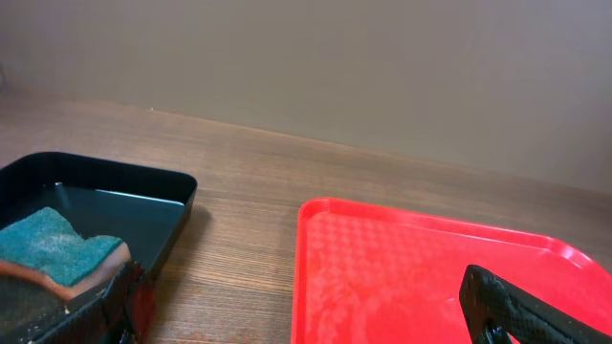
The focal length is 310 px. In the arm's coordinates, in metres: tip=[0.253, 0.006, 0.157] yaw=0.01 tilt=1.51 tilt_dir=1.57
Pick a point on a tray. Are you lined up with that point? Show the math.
Tray: at (402, 258)
Going straight down, the gripper lands: below the picture
Gap right in the picture ≈ 0.149 m
Gap up in the picture ≈ 0.205 m
Picture right, in the arm's axes = (cos(yaw), sin(yaw)) = (cos(0.01), sin(0.01)) = (1.000, 0.010)
Picture up, in the arm's axes = (-sin(yaw), cos(yaw)) = (-0.010, 1.000)
Move = gap right * picture right + gap up * picture up = 0.149 * (1.000, 0.010) + 0.205 * (-0.010, 1.000) = (0.147, 0.206) m
New position = tip + move = (0.253, 0.006) + (0.147, 0.206) = (0.400, 0.212) m
Length of the move = sqrt(0.147^2 + 0.206^2) = 0.253 m
Lined up (within 0.02 m)? 0.253 >= 0.02, so no
